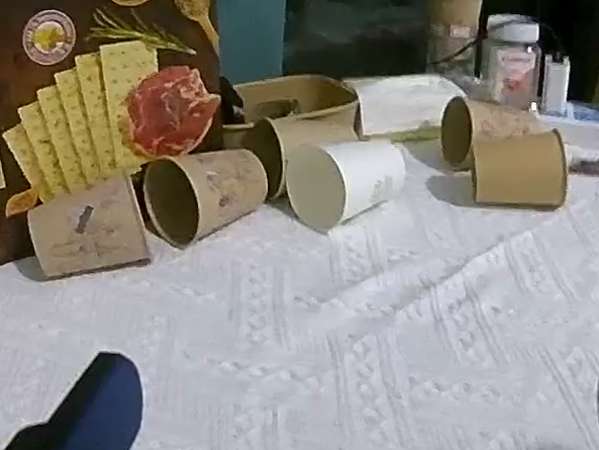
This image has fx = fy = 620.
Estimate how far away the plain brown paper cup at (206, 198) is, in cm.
47.3
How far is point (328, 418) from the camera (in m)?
0.330
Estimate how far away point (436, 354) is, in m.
0.382
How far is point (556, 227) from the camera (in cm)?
52.7
